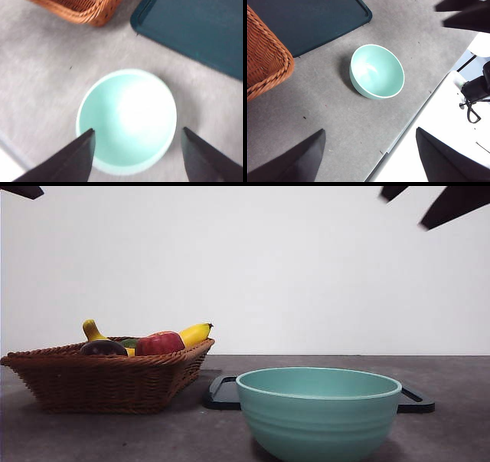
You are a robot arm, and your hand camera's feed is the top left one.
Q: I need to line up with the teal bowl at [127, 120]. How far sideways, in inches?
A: It comes to 0.6 in left.
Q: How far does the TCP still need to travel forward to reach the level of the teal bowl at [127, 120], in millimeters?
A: It's 171 mm.
